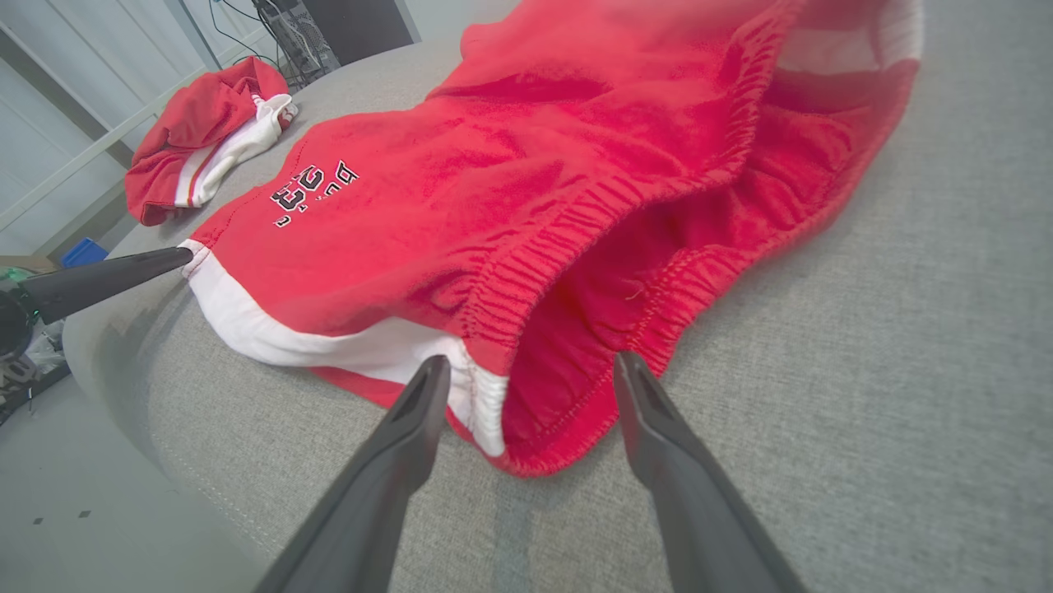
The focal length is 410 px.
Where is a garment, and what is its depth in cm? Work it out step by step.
Position in the image: (224, 118)
Opposite edges: (127, 203), (277, 71)
Apparent size = √((277 - 127)² + (203 - 71)²) = 200 px
True size ≈ 17.6 cm
Distance from the camera = focal length × true size / apparent size = 410 × 17.6 / 200 = 36.1 cm
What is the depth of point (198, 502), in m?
0.19
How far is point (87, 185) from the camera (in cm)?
158.9
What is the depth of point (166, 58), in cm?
172.8
